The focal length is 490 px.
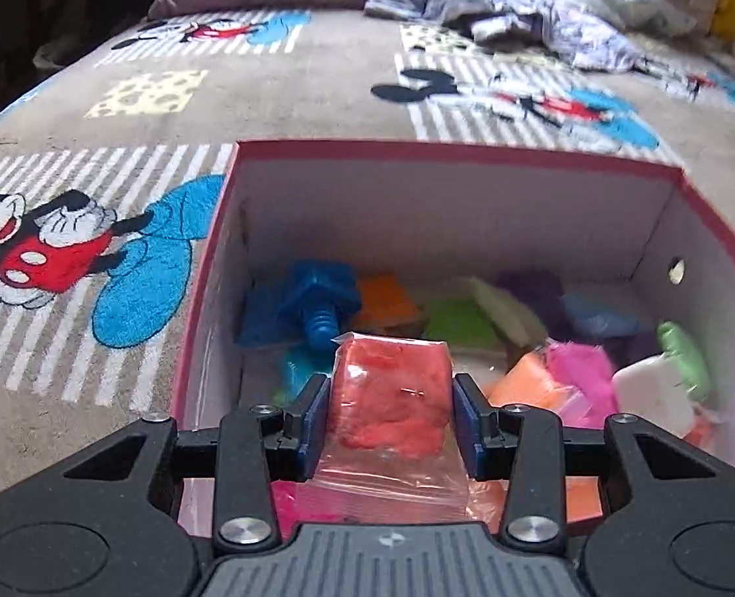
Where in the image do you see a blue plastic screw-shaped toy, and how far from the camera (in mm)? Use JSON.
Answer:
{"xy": [315, 308], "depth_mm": 244}

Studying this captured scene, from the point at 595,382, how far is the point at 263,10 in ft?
3.06

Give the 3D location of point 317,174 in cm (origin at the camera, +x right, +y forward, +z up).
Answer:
(-2.8, 26.2, 6.7)

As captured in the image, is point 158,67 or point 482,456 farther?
point 158,67

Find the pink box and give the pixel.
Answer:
(672, 313)

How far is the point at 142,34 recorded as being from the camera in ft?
2.49

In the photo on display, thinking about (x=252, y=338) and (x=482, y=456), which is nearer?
(x=482, y=456)

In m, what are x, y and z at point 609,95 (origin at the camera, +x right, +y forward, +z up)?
(0.371, 0.639, 0.309)

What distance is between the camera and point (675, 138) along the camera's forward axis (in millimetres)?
554

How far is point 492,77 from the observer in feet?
2.07

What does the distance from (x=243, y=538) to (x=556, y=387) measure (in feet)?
0.55

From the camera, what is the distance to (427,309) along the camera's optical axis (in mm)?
281

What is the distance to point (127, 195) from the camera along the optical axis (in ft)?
1.27

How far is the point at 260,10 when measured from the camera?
2.753 ft

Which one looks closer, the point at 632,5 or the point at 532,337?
the point at 532,337

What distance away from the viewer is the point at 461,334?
26.4 cm

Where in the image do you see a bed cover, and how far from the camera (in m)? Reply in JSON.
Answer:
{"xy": [67, 108], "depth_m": 0.528}

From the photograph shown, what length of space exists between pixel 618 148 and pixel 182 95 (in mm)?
536

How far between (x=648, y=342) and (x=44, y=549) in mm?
300

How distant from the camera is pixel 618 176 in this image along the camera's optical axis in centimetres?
27.1
